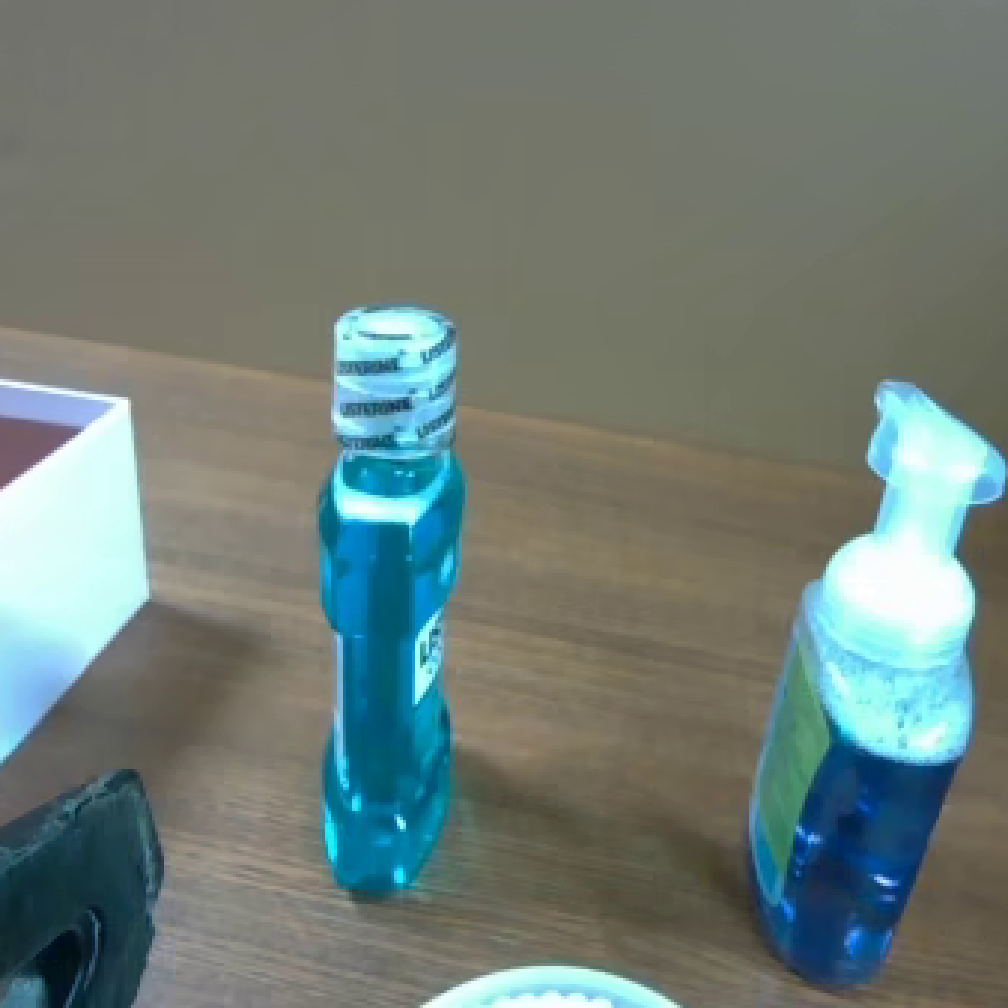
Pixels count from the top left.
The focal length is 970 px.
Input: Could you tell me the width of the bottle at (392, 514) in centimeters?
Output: 3.1 cm
